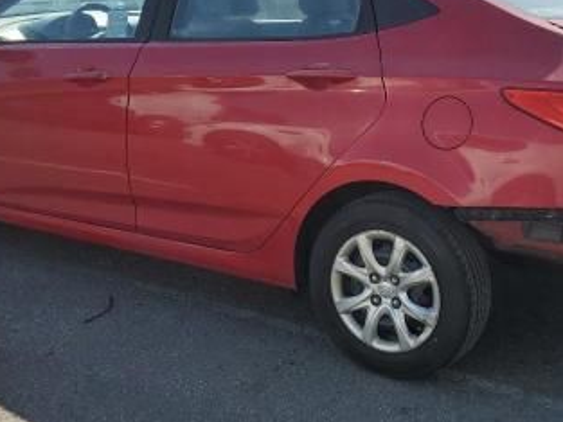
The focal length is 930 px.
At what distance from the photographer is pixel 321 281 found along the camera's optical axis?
11.6 feet

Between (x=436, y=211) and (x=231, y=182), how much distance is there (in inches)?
34.0

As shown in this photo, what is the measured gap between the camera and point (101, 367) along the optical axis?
3.63 meters

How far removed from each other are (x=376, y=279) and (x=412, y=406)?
0.46 m

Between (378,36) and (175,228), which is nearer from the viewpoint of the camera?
(378,36)

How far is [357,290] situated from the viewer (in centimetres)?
350

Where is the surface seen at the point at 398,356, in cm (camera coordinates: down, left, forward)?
(53, -42, 340)

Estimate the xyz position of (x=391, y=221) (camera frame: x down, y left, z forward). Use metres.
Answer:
(0.04, -0.39, 3.27)

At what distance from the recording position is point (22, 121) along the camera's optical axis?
14.1 ft

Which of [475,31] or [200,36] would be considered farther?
[200,36]

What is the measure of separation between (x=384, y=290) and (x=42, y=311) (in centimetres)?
161

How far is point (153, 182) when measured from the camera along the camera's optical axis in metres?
3.89

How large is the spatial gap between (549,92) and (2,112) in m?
2.58

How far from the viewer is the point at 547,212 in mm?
3032

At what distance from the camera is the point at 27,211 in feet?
14.6

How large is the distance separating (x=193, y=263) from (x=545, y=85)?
1.68 metres

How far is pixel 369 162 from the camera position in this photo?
3.26m

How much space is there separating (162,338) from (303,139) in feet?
3.49

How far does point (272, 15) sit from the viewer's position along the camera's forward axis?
11.7 feet

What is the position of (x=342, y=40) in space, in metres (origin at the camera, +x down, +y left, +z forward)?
(-0.62, -0.22, 3.35)

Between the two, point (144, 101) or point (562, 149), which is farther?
point (144, 101)
